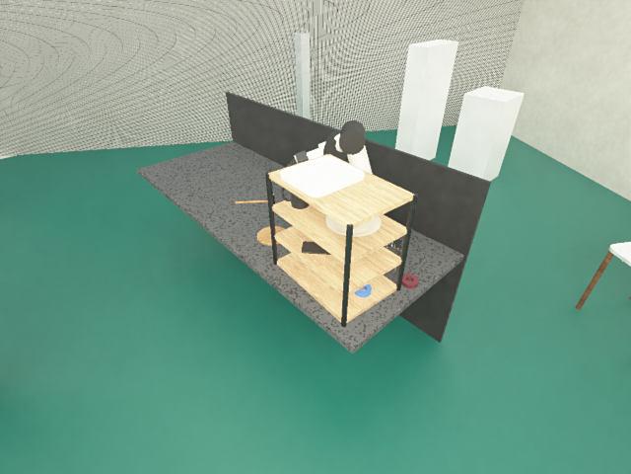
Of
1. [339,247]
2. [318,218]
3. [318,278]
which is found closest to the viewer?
[339,247]

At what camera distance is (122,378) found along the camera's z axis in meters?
1.78

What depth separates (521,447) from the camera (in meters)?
1.51

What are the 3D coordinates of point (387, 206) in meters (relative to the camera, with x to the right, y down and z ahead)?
(0.226, -0.094, 1.112)

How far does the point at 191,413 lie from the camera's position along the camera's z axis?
5.354 feet

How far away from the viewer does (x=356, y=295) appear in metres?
1.37

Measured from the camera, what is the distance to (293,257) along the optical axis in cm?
156.6

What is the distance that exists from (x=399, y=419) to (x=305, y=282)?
78.2 cm

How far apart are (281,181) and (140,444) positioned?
1.28 metres

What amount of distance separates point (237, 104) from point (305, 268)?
5.046ft

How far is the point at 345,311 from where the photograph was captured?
1222mm

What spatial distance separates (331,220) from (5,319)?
2.12 m

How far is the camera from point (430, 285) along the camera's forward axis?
1461 millimetres

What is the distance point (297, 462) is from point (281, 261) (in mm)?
827

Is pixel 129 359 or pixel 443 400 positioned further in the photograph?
pixel 129 359

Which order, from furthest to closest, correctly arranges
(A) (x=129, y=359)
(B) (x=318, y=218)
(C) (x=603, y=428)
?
(A) (x=129, y=359), (C) (x=603, y=428), (B) (x=318, y=218)

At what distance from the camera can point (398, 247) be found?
4.983 ft

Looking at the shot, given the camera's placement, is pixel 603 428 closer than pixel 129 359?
Yes

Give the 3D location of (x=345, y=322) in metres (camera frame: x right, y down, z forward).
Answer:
(0.106, 0.300, 1.256)

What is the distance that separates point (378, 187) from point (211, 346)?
130.1 cm

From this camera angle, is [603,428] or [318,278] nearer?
[318,278]

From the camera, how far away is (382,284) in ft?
4.66

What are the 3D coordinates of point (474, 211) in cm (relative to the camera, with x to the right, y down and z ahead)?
(66.0, -10.4, 147.7)
